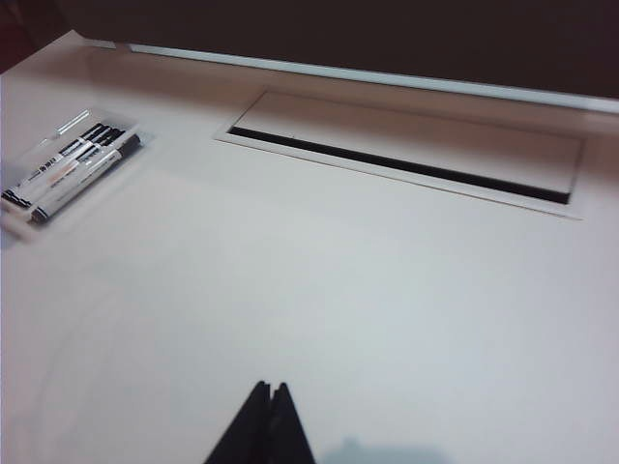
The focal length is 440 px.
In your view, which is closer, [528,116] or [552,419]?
[552,419]

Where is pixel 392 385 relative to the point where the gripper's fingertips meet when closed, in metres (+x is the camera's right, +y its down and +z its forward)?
(0.062, 0.068, 0.205)

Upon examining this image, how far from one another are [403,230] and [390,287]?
0.06 meters

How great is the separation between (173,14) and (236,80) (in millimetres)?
121

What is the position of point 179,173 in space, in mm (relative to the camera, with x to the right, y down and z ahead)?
(-152, -64, 495)

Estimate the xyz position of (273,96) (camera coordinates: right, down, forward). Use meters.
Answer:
(-0.054, -0.175, 0.571)

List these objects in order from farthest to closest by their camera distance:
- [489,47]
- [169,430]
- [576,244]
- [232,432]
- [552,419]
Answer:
[489,47] > [576,244] > [169,430] > [552,419] > [232,432]

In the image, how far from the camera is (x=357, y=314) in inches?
13.40

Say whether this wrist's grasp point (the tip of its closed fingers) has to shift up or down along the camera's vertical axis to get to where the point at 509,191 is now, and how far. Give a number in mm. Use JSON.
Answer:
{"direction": "up", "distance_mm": 72}

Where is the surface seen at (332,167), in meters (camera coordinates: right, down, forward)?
(0.018, -0.066, 0.460)

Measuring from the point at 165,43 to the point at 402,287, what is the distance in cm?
53.7

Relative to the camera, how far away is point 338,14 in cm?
48.7

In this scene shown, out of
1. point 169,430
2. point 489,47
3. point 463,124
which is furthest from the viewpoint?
point 463,124

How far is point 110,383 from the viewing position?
33.5 centimetres

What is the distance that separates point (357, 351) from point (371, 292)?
51mm

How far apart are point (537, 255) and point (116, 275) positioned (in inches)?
14.33

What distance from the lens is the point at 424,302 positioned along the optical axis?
0.34 m

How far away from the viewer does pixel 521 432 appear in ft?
0.89

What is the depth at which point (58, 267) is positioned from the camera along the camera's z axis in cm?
42.6

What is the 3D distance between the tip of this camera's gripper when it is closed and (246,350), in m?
0.25

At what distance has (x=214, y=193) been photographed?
462mm

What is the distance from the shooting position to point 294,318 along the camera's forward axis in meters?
0.35

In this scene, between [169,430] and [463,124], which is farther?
[463,124]

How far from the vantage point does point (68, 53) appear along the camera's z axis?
775 millimetres

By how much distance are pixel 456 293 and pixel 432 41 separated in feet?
0.90

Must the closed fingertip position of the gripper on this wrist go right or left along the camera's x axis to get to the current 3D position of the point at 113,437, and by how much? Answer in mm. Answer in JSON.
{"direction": "left", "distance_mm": 131}

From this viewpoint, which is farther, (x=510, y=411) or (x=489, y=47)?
(x=489, y=47)
